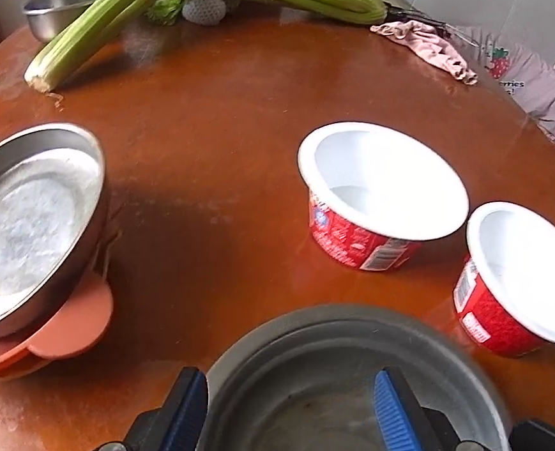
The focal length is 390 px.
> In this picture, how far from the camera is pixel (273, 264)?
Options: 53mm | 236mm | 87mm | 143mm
236mm
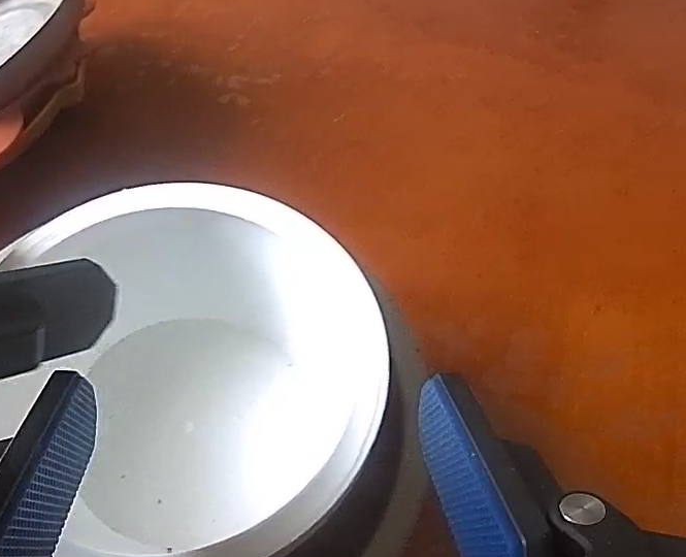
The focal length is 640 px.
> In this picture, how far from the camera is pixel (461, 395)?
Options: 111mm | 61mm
111mm
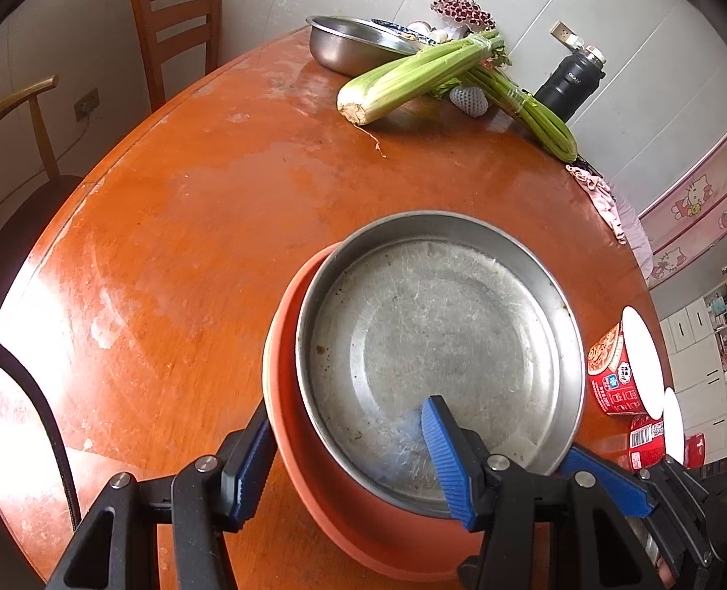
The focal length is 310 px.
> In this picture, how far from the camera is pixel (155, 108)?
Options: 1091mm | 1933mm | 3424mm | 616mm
616mm
